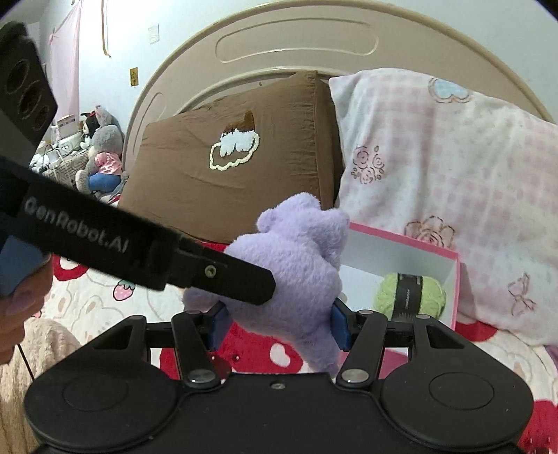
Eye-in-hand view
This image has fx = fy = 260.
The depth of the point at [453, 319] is 26.8 cm.
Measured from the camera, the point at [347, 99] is 40.9 cm away.
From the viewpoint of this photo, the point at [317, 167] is 46.4 cm away.
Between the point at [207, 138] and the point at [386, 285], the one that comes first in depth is the point at [386, 285].
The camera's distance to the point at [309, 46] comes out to 42.1 cm.
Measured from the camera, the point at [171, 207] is 57.9 cm away.
